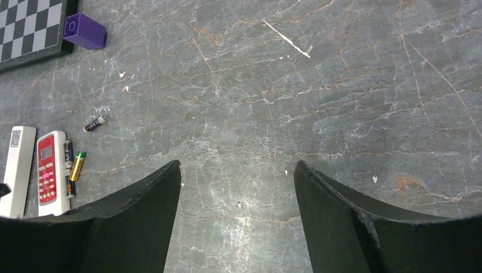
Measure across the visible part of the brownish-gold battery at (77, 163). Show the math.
Real size ≈ 4.4 cm
Endpoints: (72, 181), (81, 151)
Apparent size = √((81 − 72)² + (181 − 151)²) = 31 px
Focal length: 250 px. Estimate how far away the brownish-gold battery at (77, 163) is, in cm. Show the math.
Depth = focal length × real size / apparent size = 250 × 4.4 / 31 = 35.5 cm
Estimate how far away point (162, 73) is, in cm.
30.8
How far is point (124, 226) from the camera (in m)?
0.076
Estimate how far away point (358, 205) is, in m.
0.081
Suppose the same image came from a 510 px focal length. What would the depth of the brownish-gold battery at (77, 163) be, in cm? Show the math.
Depth = focal length × real size / apparent size = 510 × 4.4 / 31 = 72.4 cm
